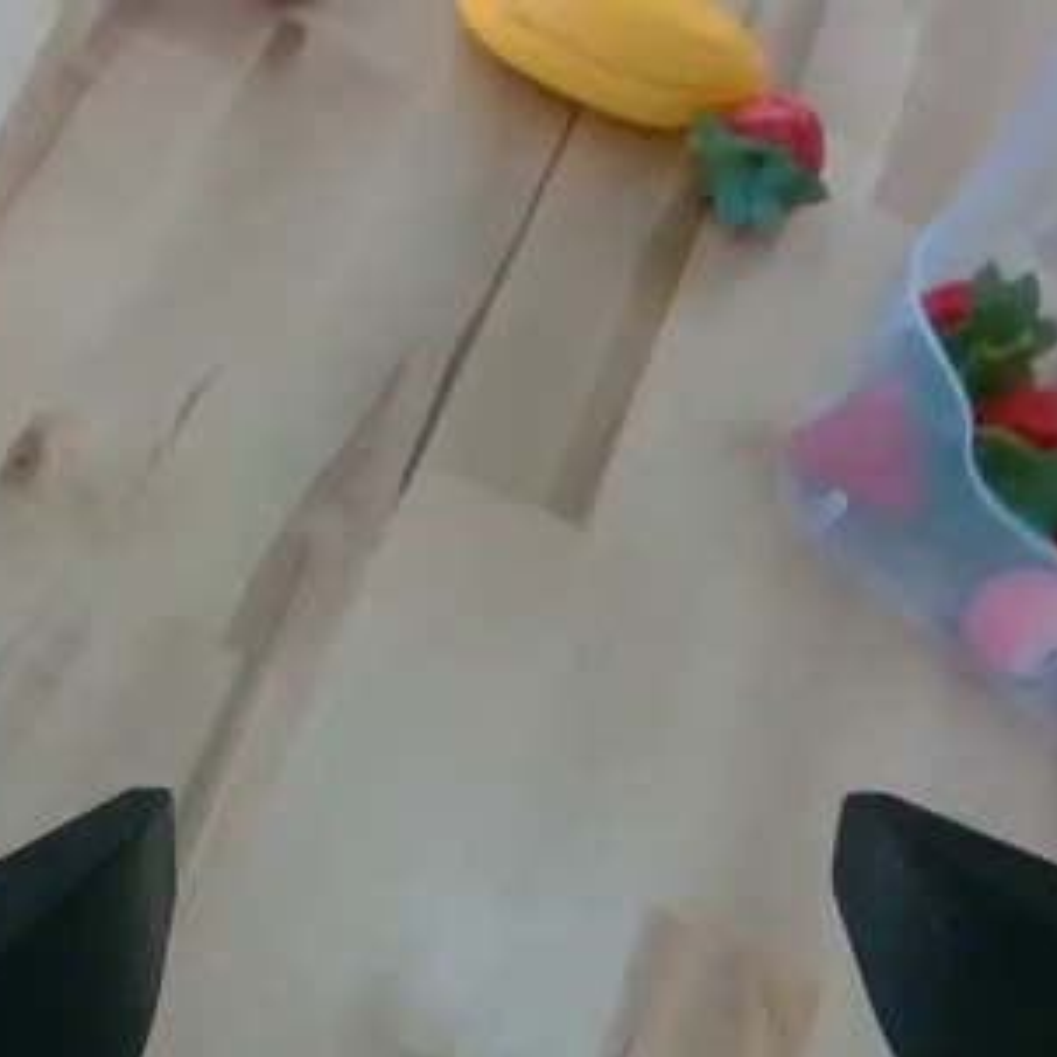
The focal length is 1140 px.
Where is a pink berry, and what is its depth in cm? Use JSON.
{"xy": [1034, 614], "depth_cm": 25.1}
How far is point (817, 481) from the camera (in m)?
0.284
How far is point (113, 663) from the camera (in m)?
0.251
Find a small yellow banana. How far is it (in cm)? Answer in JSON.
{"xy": [652, 57], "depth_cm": 30.8}
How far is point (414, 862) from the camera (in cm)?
24.8
